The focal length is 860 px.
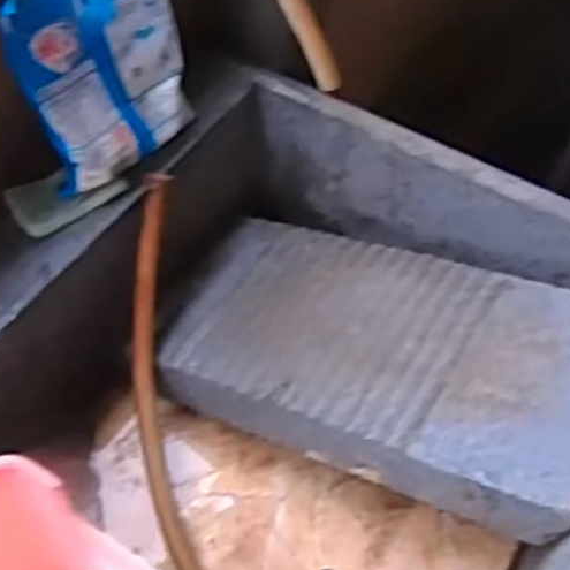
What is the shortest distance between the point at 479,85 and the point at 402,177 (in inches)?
50.85

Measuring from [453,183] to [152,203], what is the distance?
0.305 meters

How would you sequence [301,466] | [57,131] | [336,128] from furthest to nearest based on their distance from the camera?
1. [336,128]
2. [301,466]
3. [57,131]

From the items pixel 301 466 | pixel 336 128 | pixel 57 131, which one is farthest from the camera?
pixel 336 128

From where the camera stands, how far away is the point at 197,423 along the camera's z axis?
2.847 ft

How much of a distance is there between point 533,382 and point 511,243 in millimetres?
207

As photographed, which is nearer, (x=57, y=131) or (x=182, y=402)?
(x=57, y=131)

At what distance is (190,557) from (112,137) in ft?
1.262

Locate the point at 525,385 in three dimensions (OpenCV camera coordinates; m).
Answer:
(0.200, 0.083, 0.717)

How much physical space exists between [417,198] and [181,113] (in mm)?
264

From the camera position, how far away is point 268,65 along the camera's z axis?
97.2 cm

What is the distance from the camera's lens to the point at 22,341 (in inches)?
31.49

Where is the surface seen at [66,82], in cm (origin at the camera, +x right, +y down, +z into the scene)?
(-19.3, -17.9, 75.5)

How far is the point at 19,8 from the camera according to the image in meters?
0.699

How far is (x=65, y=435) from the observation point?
843 mm

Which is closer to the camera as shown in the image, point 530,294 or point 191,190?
point 530,294

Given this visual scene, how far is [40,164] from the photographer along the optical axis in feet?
2.670

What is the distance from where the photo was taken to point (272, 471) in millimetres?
832

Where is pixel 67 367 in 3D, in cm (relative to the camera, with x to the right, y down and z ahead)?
(-21.1, 8.0, 83.9)

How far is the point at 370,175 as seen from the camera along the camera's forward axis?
0.925 m

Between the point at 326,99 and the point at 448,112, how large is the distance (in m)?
1.281

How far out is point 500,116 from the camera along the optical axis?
2130 mm

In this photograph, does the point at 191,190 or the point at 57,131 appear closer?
the point at 57,131
